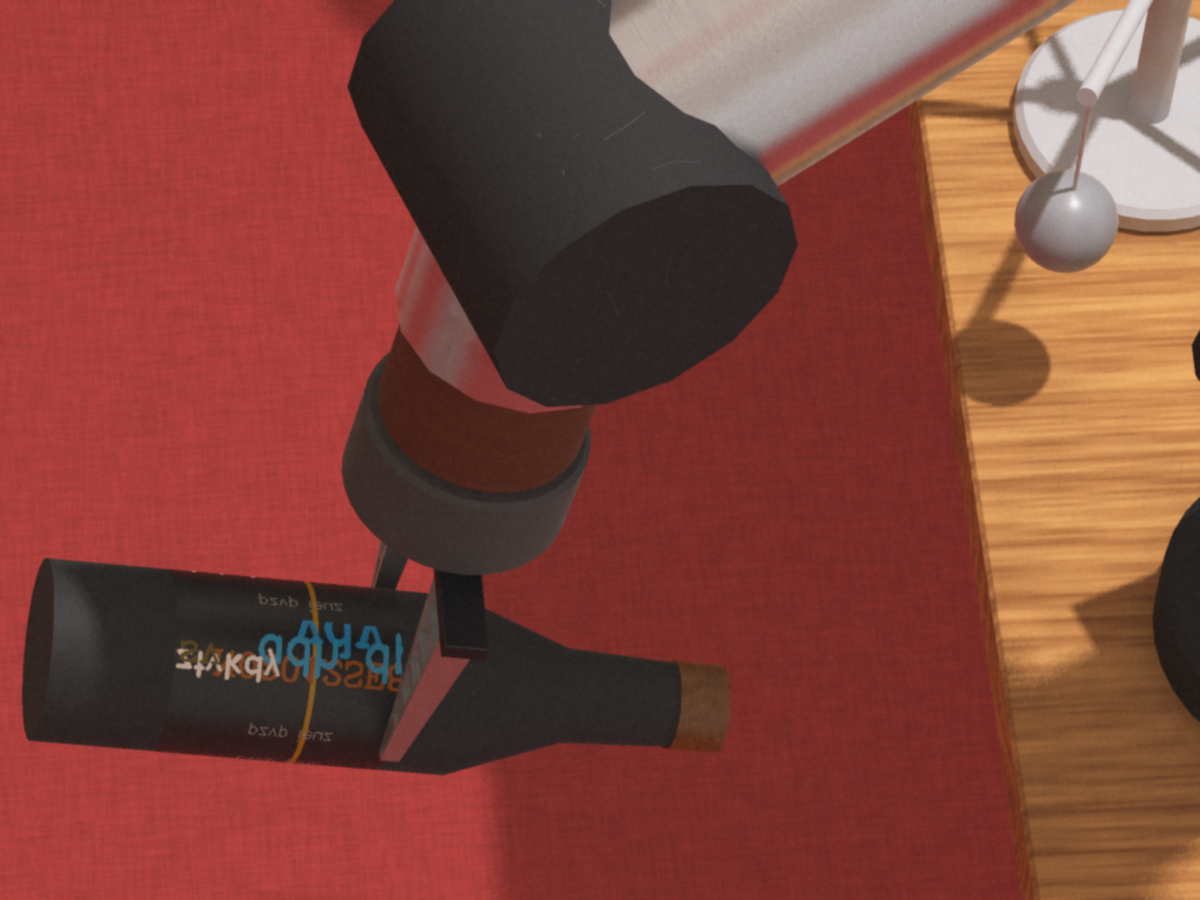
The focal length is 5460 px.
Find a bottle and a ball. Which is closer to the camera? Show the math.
Bottle: pixel (323, 675), depth ≈ 177.2 cm
Ball: pixel (1066, 221), depth ≈ 207.4 cm
Comparison: 177.2 < 207.4
Closer to the camera: bottle
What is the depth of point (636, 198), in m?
1.556
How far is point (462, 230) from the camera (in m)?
1.585
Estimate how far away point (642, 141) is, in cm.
156.7
